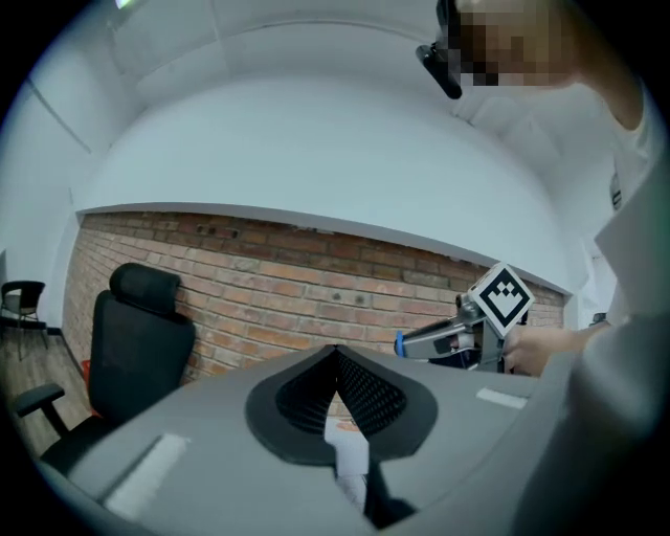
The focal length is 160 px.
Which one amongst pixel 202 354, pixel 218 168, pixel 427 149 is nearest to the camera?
pixel 202 354

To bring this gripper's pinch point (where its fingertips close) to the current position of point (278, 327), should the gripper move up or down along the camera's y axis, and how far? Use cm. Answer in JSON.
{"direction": "down", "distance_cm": 15.1}

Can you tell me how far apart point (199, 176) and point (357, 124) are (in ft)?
2.44

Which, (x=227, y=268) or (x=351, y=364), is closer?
(x=351, y=364)

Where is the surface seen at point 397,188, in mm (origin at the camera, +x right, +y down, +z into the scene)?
(232, -288, 521)

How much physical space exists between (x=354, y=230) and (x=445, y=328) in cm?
41.5

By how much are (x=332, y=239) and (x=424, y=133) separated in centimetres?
82.1

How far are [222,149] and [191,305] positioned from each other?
67.1 cm

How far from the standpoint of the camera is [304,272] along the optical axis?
1.840ft

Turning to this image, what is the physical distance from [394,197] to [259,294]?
1.931 ft

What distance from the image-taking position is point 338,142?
0.56 m

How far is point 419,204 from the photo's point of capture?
1.692ft

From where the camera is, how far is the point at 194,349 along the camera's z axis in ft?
1.47

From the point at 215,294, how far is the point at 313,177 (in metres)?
0.56

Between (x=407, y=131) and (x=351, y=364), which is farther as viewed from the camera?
(x=407, y=131)

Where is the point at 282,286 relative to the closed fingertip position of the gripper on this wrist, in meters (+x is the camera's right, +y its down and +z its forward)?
(-0.190, 0.013, 0.432)

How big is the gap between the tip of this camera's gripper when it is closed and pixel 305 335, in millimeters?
450

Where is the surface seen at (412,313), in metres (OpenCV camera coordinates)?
(0.307, 0.178, 0.563)

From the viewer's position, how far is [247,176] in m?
0.48

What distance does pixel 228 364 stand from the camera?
1.486 feet

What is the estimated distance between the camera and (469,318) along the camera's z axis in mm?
168

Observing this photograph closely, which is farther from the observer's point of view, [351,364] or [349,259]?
[349,259]

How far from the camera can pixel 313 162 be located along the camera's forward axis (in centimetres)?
51.7

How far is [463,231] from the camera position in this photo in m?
0.51

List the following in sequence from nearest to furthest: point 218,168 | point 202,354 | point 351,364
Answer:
point 351,364 → point 202,354 → point 218,168

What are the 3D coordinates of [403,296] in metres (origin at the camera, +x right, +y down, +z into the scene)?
(0.269, 0.113, 0.575)

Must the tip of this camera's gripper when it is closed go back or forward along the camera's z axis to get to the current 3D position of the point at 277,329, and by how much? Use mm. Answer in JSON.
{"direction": "forward", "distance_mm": 396}
